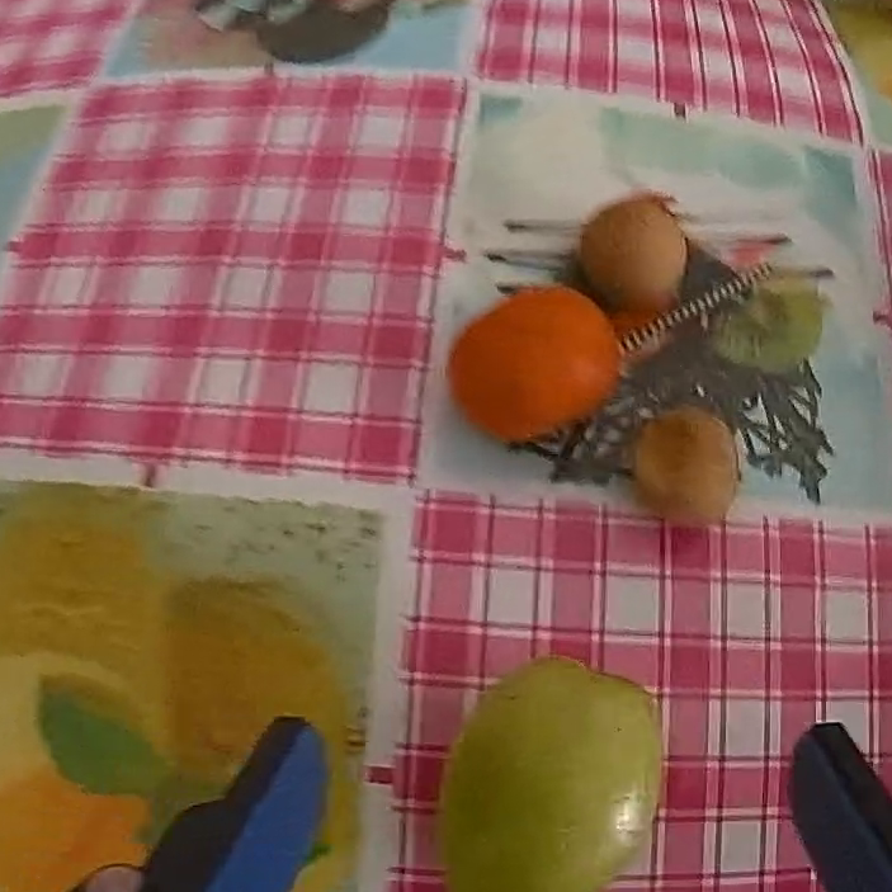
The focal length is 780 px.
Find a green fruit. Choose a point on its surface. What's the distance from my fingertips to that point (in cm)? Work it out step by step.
Where the fingertips would meet: at (549, 722), depth ≈ 13.1 cm
Green fruit: at (548, 797), depth ≈ 12.0 cm
Ahead = object depth − fingertip depth = 12.0 − 13.1 = -1.1 cm
Right of the fingertips ≈ 0.0 cm
Down from the fingertips ≈ 1.0 cm
Straight-line distance = √(ahead² + right² + down²) = √((-1.1)² + 0.0² + 1.0²) = 1.5 cm
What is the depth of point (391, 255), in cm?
18.3
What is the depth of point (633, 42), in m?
0.211
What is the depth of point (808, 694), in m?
0.166
